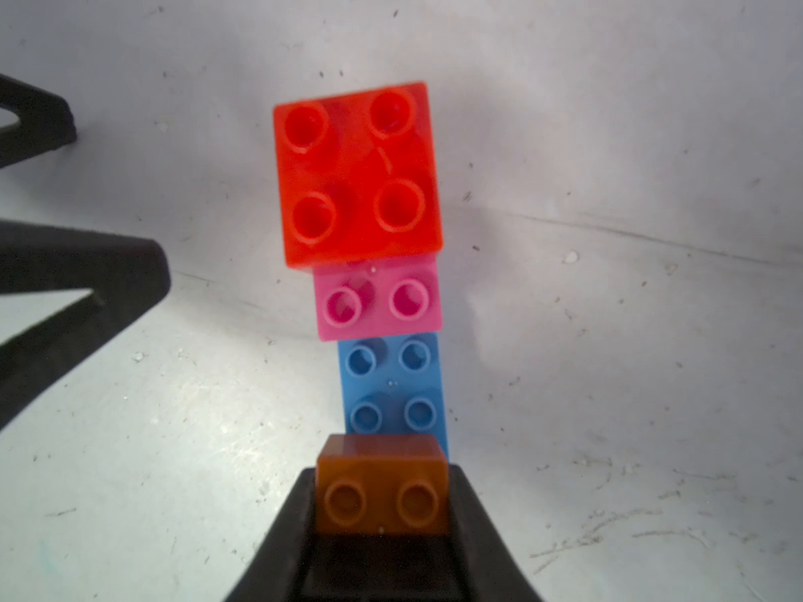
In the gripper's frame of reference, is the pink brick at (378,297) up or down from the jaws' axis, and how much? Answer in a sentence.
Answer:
The gripper's vertical error to the pink brick at (378,297), expressed in its own frame, is 2.0 inches up.
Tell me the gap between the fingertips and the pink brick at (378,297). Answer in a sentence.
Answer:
The gap from the gripper tips to the pink brick at (378,297) is around 2.0 inches.
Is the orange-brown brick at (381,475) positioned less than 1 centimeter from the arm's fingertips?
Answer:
No
